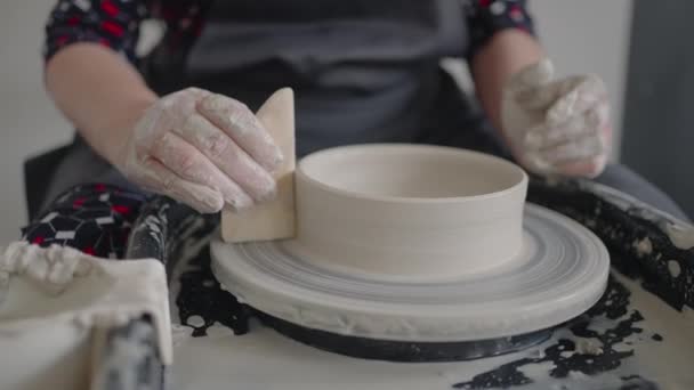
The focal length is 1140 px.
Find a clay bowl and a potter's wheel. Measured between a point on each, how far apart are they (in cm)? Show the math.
Clay bowl: at (408, 212), depth ~ 83.3 cm
Potter's wheel: at (424, 305), depth ~ 80.4 cm
Difference in the image plane ~ 6.6 cm
Depth difference = 83.3 - 80.4 = 2.9 cm
Straight-line distance = sqrt(difference in the image plane**2 + depth difference**2) = sqrt(6.6**2 + 2.9**2) = 7.2 cm
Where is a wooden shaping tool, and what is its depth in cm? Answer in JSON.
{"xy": [284, 201], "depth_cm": 90.6}
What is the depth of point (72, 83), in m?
1.110
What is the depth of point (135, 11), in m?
1.207
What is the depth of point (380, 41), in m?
1.156
